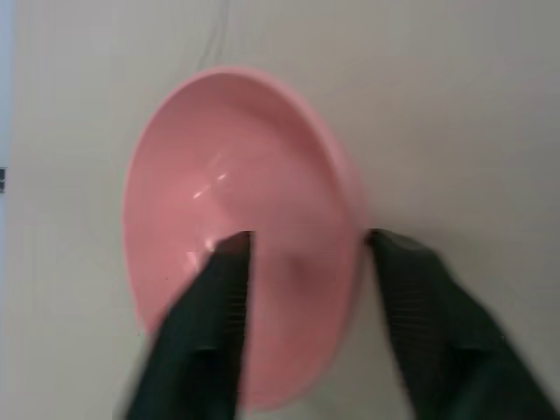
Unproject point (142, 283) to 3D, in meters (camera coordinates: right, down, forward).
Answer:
(-0.073, 0.038, 0.183)

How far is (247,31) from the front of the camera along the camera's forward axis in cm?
19.5

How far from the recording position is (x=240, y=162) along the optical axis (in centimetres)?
17.0

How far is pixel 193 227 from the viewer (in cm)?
18.7

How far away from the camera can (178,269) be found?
0.183 meters

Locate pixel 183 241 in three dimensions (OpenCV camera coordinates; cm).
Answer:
(-5.2, 1.7, 18.7)

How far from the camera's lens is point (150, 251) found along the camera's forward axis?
187mm

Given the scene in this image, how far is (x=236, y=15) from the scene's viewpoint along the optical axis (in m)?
0.204

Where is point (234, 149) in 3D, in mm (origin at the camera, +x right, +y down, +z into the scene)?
(-22, -31, 169)

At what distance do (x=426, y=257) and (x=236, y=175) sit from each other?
0.112 m

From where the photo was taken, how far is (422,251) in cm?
8.3

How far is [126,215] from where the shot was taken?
18.6cm

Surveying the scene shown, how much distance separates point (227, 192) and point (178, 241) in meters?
0.040

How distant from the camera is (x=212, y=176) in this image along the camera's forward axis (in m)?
0.180
